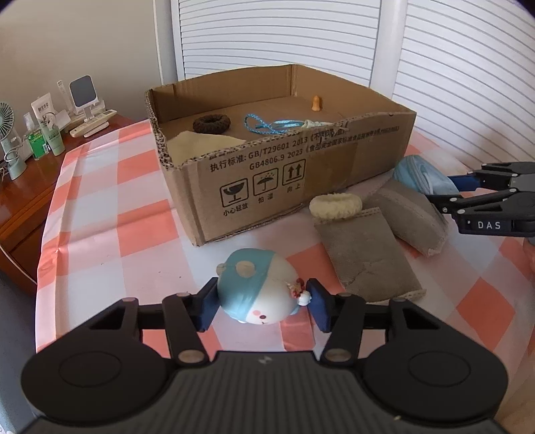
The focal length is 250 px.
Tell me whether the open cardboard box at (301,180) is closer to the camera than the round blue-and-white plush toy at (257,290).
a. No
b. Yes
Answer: a. No
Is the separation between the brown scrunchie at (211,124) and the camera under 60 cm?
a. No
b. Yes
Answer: b. Yes
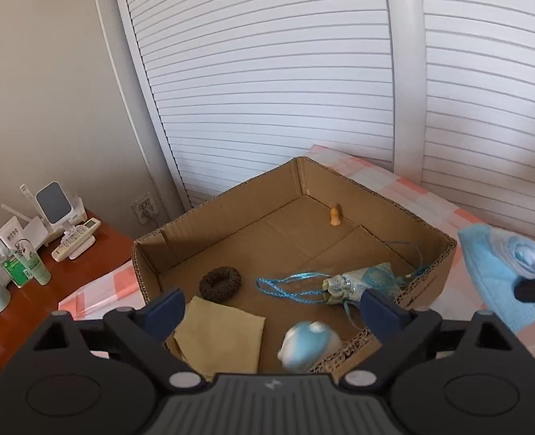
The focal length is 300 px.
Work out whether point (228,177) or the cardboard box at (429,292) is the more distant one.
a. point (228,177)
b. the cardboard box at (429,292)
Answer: a. point (228,177)
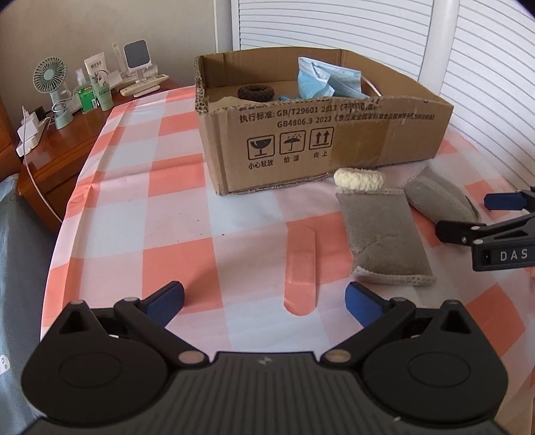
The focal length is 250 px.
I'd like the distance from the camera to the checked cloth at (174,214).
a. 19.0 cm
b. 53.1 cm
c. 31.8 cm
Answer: a. 19.0 cm
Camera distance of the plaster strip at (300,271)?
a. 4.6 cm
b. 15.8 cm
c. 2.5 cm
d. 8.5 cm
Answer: b. 15.8 cm
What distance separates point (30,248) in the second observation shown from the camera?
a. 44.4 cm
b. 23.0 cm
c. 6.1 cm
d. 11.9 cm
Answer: a. 44.4 cm
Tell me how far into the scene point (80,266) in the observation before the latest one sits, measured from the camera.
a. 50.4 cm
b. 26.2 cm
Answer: a. 50.4 cm
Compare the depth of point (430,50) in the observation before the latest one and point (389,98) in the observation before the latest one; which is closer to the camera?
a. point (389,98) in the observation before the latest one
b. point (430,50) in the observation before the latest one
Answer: b. point (430,50) in the observation before the latest one
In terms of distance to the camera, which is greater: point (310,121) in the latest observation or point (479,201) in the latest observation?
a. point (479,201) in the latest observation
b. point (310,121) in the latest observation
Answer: a. point (479,201) in the latest observation
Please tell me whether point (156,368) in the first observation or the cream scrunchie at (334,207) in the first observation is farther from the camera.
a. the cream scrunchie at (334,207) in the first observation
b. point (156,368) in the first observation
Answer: a. the cream scrunchie at (334,207) in the first observation
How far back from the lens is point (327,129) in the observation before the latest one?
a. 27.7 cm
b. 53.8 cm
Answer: b. 53.8 cm
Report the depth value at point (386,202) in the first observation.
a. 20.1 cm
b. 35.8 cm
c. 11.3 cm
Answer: a. 20.1 cm
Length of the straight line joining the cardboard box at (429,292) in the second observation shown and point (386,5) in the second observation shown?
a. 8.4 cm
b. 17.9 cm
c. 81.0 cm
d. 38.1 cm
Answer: d. 38.1 cm
